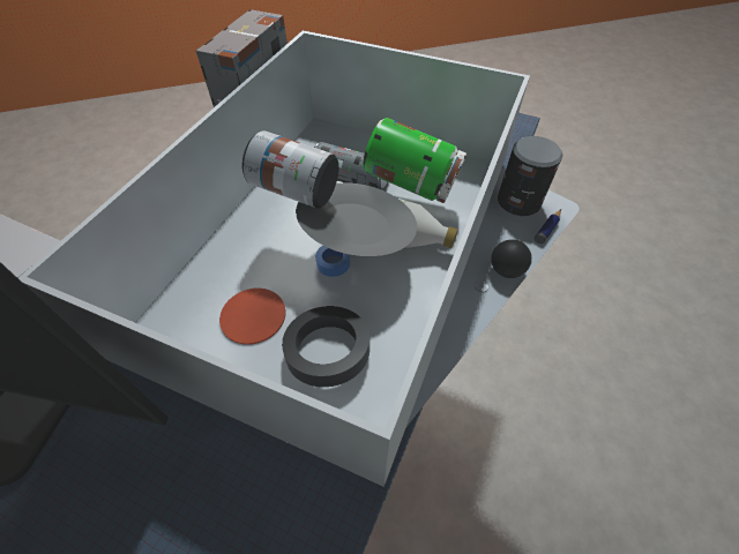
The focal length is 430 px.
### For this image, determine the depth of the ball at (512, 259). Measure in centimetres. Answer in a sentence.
The distance from the camera to the ball at (512, 259) is 60.1 cm.

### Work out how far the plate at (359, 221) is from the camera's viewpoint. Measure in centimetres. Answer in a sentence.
The plate at (359, 221) has a depth from the camera of 60.4 cm.

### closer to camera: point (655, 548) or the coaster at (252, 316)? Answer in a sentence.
Checking point (655, 548) against the coaster at (252, 316), the one with less depth is the coaster at (252, 316).

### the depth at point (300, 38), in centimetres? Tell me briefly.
The camera sees point (300, 38) at a depth of 75.4 cm.

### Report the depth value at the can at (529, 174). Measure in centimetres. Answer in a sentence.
From where the picture was taken, the can at (529, 174) is about 65.0 cm away.

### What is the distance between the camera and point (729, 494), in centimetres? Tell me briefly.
Point (729, 494) lies at roughly 125.1 cm from the camera.

